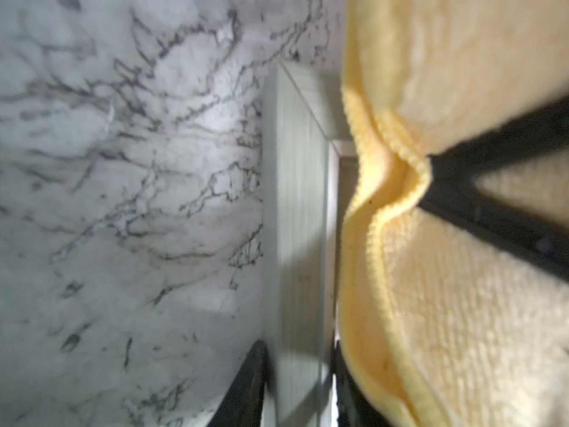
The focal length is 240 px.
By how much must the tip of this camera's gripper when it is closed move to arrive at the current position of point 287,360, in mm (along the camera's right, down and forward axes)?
(-2, -7, -17)

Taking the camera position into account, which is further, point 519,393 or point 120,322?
point 120,322

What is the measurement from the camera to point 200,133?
0.078 meters

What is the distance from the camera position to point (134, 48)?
0.069 metres

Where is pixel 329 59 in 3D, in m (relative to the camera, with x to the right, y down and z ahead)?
(0.017, -0.052, 0.086)

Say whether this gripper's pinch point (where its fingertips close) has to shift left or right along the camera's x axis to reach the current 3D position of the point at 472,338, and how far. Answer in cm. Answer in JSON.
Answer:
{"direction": "right", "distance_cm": 4.3}

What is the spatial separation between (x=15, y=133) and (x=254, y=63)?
6.7 centimetres

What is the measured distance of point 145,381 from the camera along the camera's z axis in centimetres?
8.5

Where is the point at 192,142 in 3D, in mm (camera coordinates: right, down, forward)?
(-29, -21, 78)

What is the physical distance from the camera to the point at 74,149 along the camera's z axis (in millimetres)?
69

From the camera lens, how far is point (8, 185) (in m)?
0.066

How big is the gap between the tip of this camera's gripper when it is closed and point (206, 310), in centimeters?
3.7

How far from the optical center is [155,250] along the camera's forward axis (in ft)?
0.261

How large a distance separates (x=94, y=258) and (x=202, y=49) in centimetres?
6.8

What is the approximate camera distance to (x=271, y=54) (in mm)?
80

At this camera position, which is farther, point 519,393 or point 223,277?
point 223,277

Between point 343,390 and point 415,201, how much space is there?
0.058 meters

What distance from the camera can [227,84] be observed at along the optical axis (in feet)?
0.254

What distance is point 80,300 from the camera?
0.076 metres

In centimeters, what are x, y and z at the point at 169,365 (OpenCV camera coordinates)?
(-4.1, 5.1, 8.7)

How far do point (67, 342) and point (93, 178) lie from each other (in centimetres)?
4.9

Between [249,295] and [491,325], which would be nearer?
[491,325]
